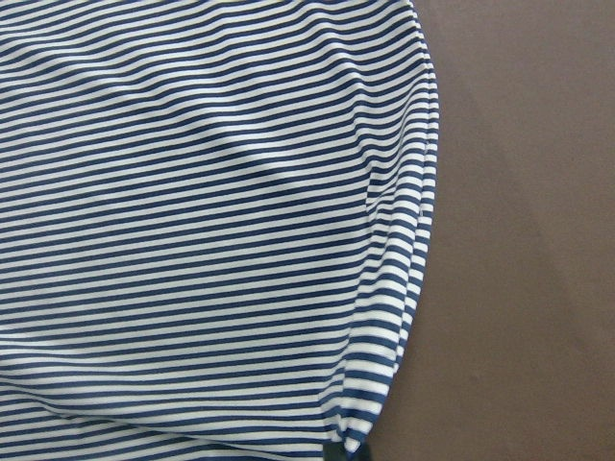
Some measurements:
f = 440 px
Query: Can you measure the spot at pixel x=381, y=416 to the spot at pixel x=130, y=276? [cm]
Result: About 15.8 cm, straight-line.
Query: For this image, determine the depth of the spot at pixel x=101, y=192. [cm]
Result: The spot at pixel x=101, y=192 sits about 26.2 cm away.
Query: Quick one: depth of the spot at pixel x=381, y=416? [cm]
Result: 22.9 cm.
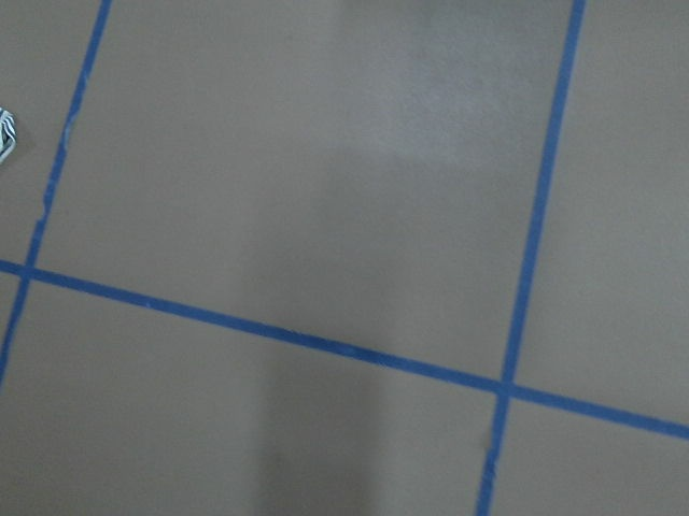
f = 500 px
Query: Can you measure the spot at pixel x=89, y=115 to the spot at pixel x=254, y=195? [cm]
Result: About 16.5 cm, straight-line.
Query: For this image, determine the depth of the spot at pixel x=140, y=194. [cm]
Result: The spot at pixel x=140, y=194 sits about 41.8 cm away.
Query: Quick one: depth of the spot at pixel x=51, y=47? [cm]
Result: 44.3 cm.
